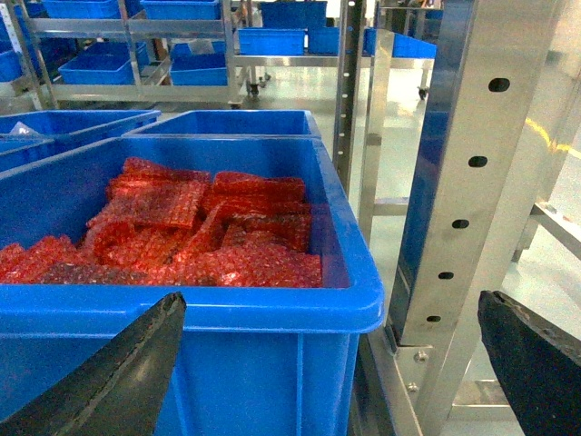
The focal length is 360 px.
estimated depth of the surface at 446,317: 32 cm.
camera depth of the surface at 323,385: 20 cm.
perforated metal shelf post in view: True.
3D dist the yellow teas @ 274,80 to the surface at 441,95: Not found.
